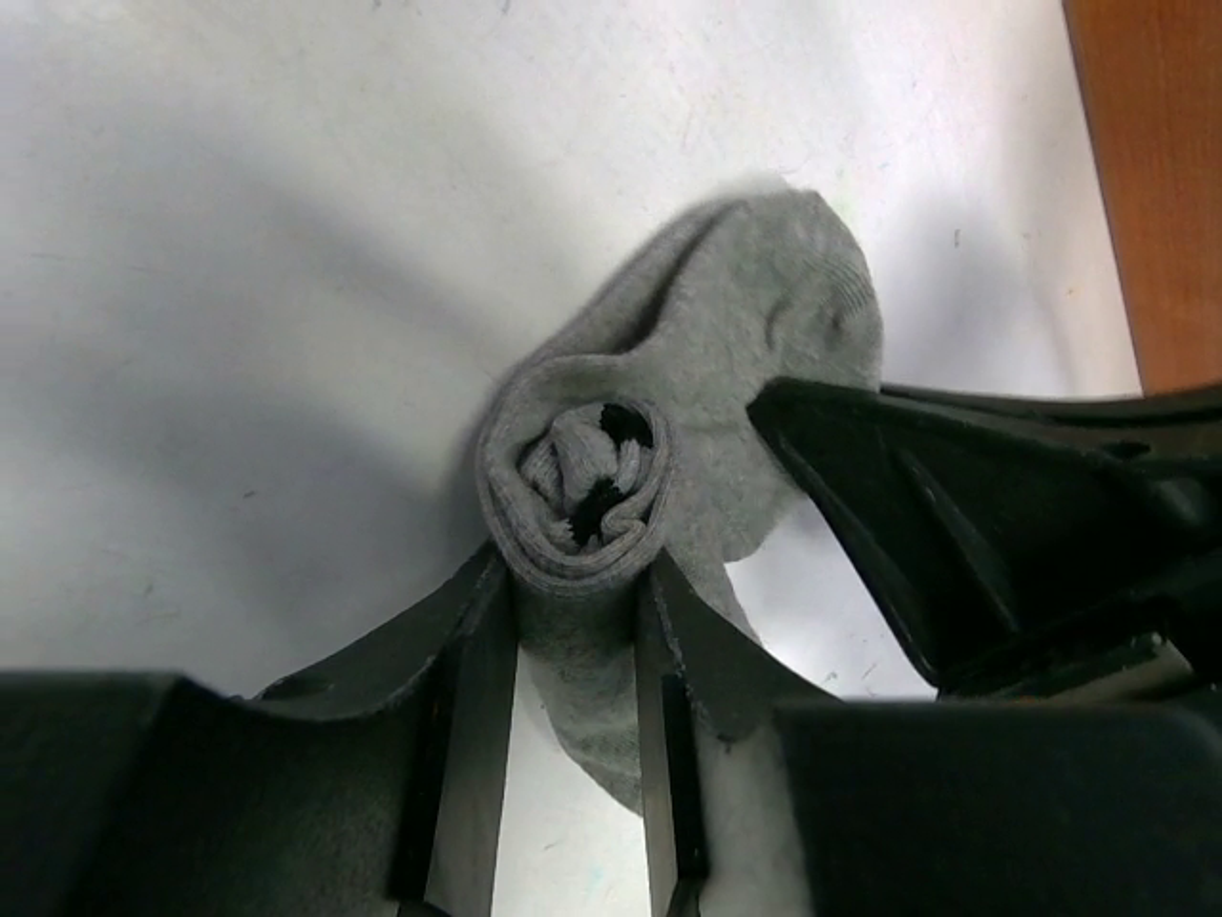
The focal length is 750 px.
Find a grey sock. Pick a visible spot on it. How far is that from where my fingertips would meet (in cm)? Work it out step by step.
Where the fingertips would meet: pixel (578, 552), depth ≈ 14.9 cm
Grey sock: pixel (621, 449), depth ≈ 14.6 cm
Forward = object depth - fingertip depth = 14.6 - 14.9 = -0.3 cm
Right of the fingertips ≈ 0.8 cm
Down from the fingertips ≈ -2.0 cm
Straight-line distance = √(forward² + right² + down²) = √((-0.3)² + 0.8² + (-2.0)²) = 2.2 cm
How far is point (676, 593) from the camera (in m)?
0.110
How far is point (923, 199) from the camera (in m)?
0.215
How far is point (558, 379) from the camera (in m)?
0.146
